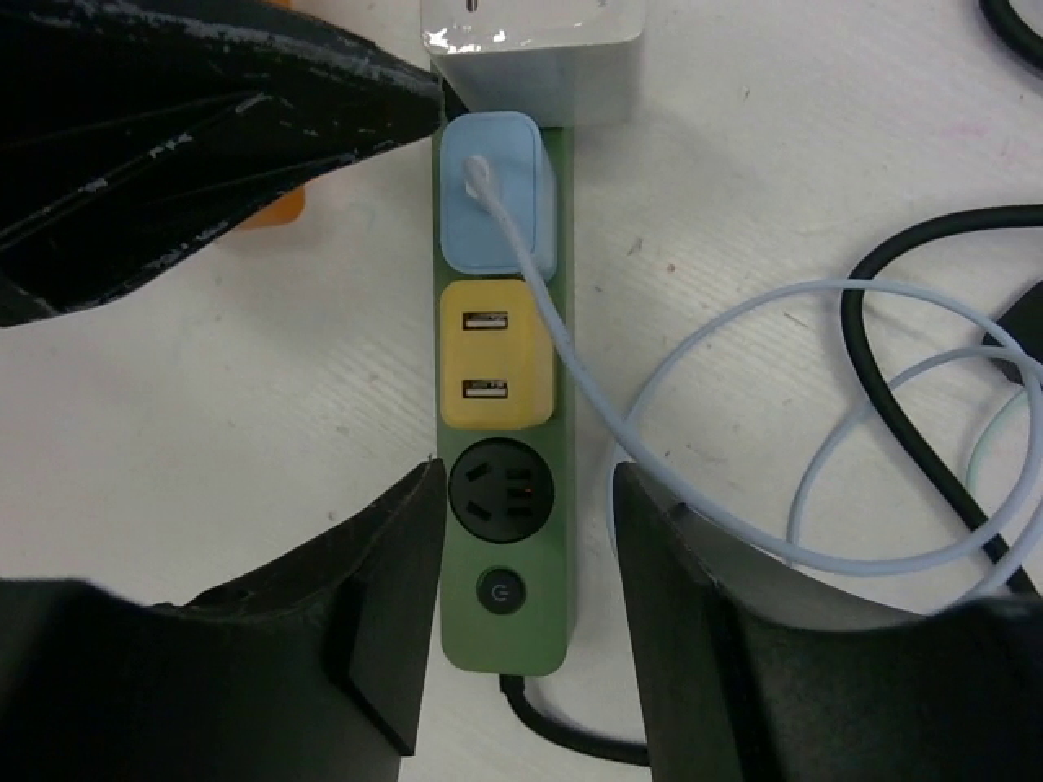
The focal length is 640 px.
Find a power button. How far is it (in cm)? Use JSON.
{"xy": [501, 587], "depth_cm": 22.1}
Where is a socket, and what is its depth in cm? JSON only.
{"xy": [501, 481], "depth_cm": 21.7}
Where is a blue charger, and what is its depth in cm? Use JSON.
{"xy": [501, 137], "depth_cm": 16.7}
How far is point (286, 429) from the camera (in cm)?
26.2
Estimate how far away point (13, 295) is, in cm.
10.2
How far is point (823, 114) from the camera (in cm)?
22.2
